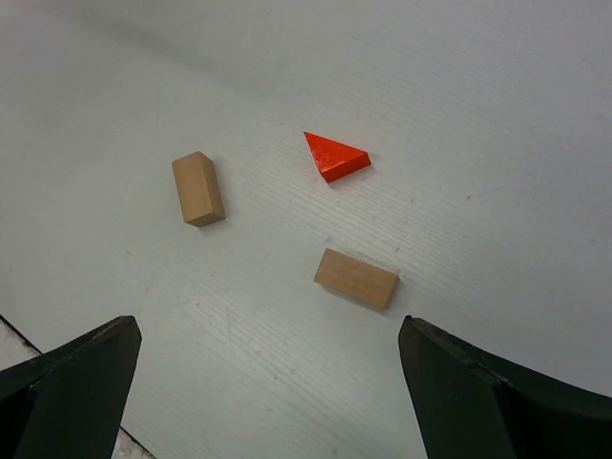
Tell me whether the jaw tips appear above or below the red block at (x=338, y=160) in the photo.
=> Below
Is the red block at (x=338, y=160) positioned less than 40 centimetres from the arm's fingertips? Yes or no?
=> Yes
